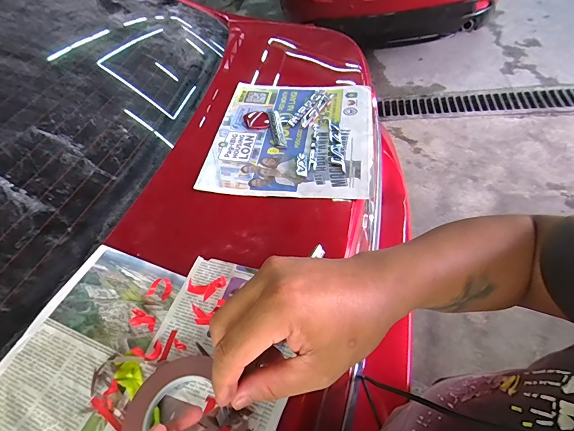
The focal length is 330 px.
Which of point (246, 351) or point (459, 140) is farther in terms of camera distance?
point (459, 140)

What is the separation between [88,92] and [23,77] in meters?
0.104

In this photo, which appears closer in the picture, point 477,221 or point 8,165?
point 477,221

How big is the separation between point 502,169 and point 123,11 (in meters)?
1.985

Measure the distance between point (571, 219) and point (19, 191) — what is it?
685 millimetres

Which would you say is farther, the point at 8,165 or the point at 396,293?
the point at 8,165

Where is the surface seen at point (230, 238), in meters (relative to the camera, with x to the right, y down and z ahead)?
(-0.081, 0.033, 0.476)

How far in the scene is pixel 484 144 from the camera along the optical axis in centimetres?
204.8

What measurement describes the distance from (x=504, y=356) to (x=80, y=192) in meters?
1.550

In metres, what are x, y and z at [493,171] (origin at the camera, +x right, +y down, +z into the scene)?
(1.187, -0.254, 1.910)

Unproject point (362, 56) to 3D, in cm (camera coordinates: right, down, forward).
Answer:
(18.9, -39.8, 83.3)

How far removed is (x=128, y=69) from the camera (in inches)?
27.59

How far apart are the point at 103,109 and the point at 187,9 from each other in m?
0.567

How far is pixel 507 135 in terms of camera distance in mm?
2039

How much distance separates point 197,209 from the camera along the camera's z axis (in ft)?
1.674

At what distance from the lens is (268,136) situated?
0.618 m

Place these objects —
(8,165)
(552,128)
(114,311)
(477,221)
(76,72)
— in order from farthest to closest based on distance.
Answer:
1. (552,128)
2. (76,72)
3. (8,165)
4. (114,311)
5. (477,221)

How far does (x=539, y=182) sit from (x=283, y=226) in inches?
77.26

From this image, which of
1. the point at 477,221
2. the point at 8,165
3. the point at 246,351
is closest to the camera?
the point at 246,351

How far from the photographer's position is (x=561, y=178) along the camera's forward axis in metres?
1.829

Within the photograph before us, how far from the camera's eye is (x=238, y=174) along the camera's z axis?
55.5 centimetres

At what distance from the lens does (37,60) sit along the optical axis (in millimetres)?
628

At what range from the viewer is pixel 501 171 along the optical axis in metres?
1.898
